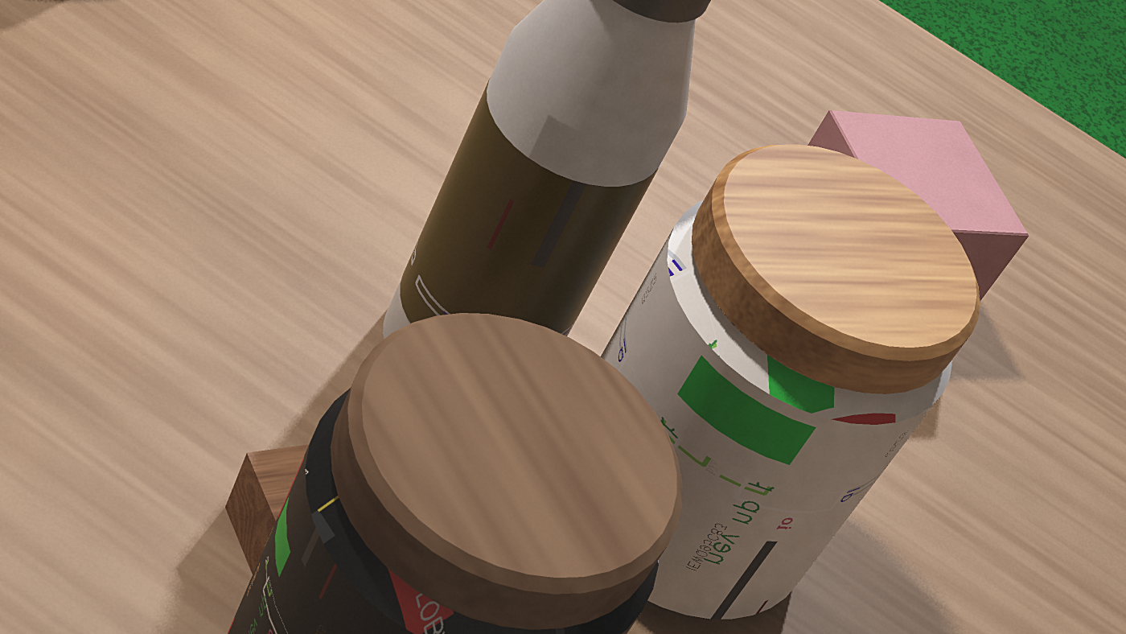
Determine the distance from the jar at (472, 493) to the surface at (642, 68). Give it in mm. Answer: 124
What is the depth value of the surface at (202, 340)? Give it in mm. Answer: 472
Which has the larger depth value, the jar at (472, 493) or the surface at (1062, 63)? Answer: surface at (1062, 63)
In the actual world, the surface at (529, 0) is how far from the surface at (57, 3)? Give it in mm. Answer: 158
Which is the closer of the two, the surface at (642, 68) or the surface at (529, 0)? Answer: surface at (642, 68)
